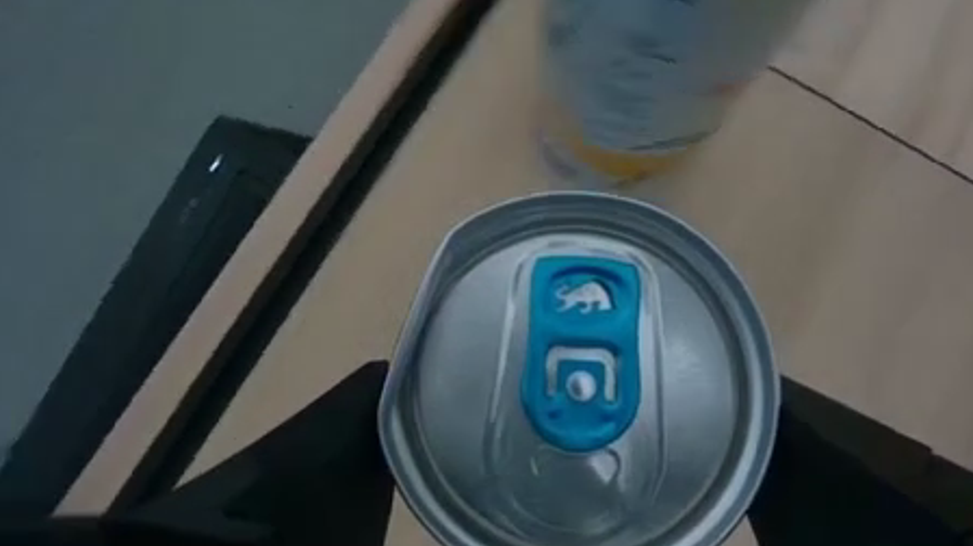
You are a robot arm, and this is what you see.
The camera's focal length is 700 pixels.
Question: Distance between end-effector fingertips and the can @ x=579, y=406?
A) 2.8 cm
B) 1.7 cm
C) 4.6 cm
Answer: A

